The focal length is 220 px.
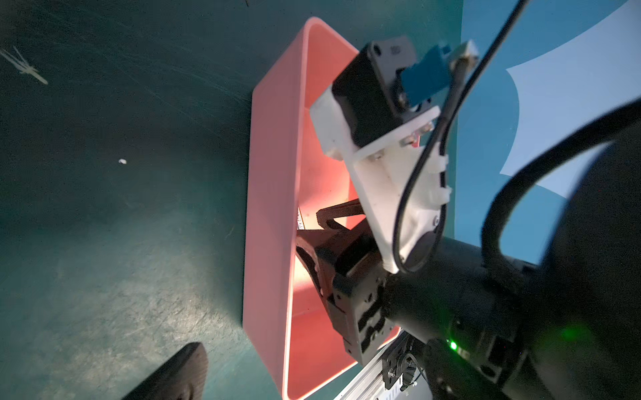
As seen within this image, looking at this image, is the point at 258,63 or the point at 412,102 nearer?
the point at 412,102

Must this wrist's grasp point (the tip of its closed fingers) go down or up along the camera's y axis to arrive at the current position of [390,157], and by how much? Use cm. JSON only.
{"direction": "up", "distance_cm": 7.3}

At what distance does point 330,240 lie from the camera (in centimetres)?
14.4

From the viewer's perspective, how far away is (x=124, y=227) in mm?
147

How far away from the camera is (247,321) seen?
0.195 metres

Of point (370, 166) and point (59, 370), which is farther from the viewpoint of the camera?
point (59, 370)

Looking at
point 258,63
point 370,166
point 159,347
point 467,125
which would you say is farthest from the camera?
point 467,125

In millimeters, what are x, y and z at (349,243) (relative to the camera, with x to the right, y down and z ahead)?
(19, 20, 132)

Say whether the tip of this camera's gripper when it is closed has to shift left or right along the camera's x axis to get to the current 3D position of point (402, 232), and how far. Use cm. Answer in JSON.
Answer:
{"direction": "right", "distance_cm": 4.4}

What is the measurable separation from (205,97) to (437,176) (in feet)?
0.550

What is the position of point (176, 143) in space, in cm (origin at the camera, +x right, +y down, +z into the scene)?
(-10.2, -4.3, 16.1)

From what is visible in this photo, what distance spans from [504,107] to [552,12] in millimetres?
148

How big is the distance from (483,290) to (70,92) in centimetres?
23.8

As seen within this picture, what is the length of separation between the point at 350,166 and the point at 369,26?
0.264m

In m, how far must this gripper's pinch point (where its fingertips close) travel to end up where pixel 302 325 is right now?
0.145

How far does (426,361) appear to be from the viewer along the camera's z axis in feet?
0.308

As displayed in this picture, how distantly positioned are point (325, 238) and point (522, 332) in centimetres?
10.3

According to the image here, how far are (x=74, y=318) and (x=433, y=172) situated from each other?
8.67 inches

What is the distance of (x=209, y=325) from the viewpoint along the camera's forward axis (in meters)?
0.190

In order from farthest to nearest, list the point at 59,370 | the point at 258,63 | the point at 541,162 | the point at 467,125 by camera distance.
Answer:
the point at 467,125 → the point at 258,63 → the point at 59,370 → the point at 541,162

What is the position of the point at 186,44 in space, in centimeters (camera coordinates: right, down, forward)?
(-9.2, -10.8, 15.8)

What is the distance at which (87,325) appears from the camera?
140mm

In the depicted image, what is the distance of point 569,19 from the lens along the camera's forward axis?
1.273ft

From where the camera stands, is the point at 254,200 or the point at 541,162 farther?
the point at 254,200

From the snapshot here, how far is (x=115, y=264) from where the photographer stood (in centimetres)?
14.6

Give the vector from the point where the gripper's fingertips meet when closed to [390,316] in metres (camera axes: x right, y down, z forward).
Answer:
(0.042, 0.009, 0.036)

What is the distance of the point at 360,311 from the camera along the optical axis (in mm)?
118
